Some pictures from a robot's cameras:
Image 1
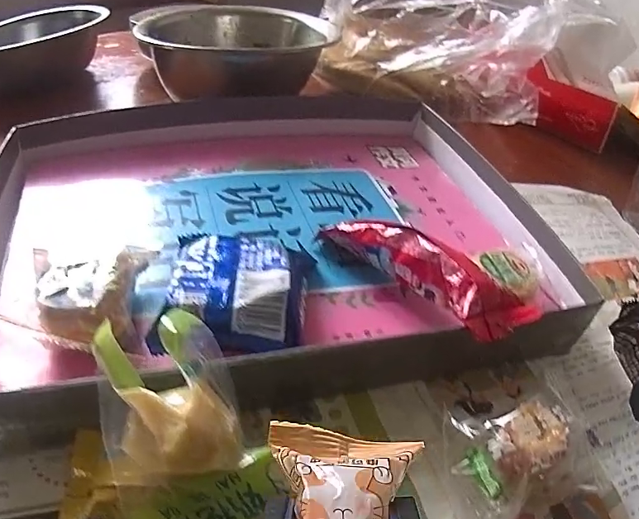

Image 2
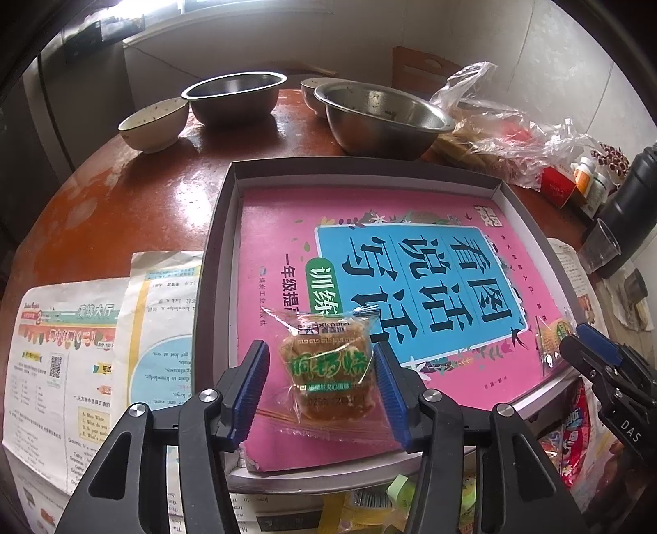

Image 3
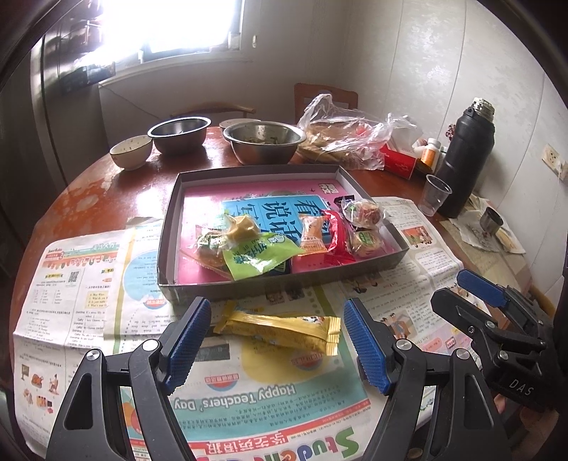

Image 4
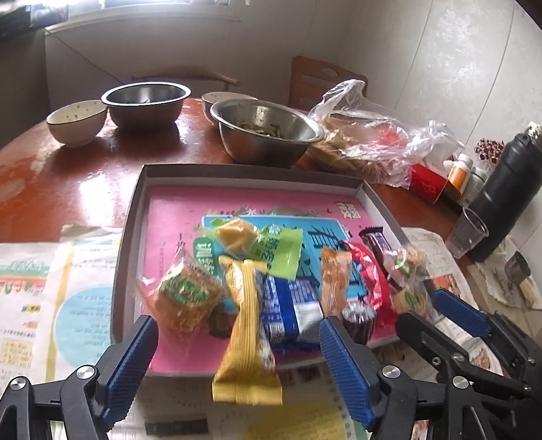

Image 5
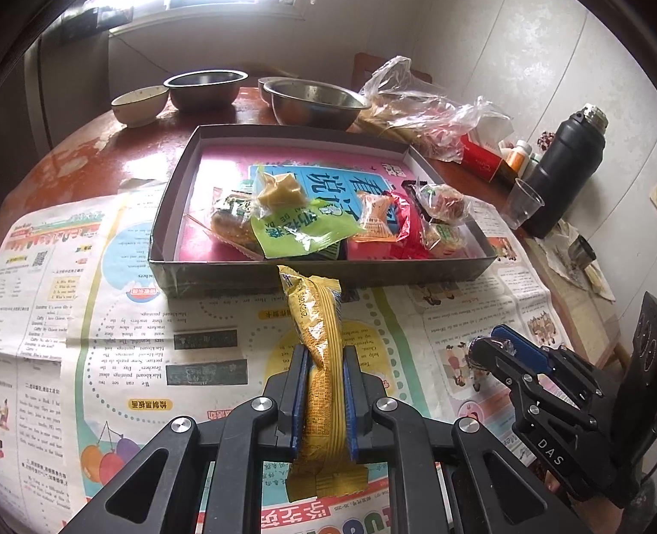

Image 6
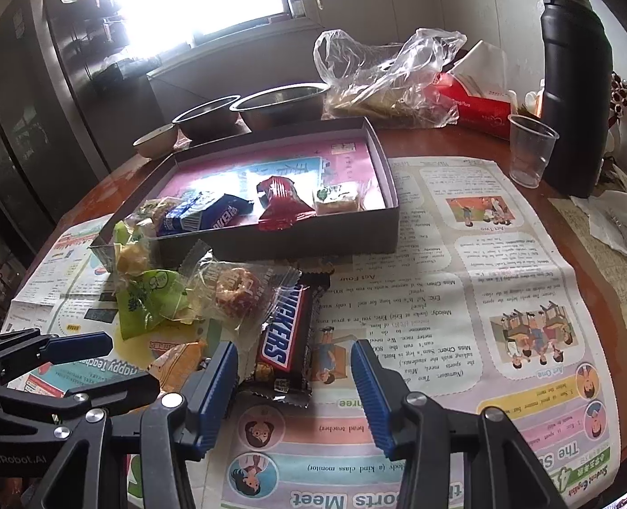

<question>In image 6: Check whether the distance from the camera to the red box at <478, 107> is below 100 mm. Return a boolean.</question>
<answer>false</answer>
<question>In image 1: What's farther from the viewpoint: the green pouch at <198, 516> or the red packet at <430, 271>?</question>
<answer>the red packet</answer>
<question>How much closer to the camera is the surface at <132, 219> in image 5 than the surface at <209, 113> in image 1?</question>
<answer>143 mm</answer>
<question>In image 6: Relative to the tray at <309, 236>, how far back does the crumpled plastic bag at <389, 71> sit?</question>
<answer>94 mm</answer>
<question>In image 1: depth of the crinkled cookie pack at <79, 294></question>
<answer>184 mm</answer>
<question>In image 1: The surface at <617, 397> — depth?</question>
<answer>228 mm</answer>
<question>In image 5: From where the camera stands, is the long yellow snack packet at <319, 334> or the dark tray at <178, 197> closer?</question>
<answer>the long yellow snack packet</answer>
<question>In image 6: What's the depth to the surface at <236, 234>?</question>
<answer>194 mm</answer>
